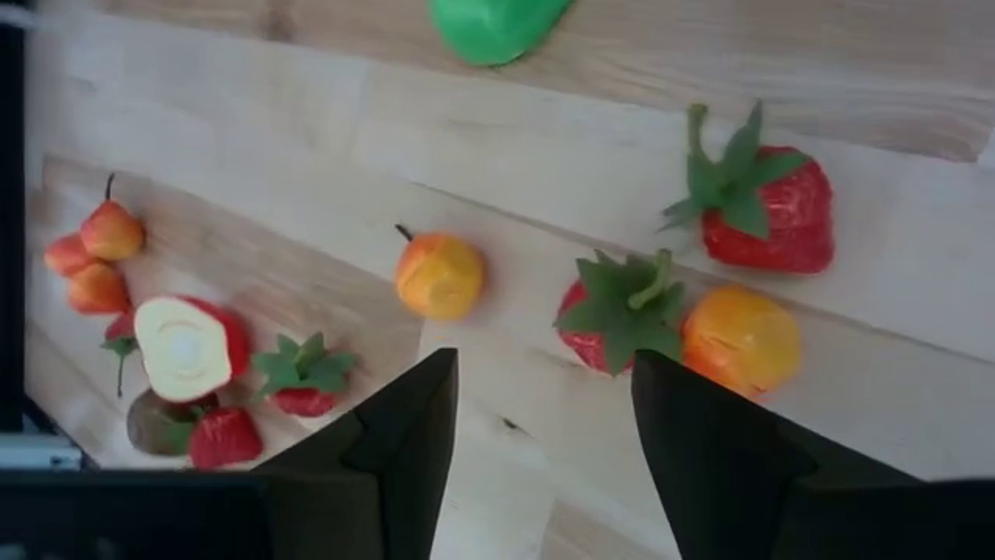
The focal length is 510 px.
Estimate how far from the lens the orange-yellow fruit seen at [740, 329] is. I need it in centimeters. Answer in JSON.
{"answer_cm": 12.7}
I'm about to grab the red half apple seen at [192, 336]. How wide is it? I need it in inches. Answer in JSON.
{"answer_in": 2.2}
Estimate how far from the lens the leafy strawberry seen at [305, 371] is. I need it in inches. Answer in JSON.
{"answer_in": 8.3}
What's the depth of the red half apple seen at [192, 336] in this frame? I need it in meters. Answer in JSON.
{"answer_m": 0.253}
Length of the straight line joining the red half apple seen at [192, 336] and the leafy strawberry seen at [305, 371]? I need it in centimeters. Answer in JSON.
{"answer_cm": 8.6}
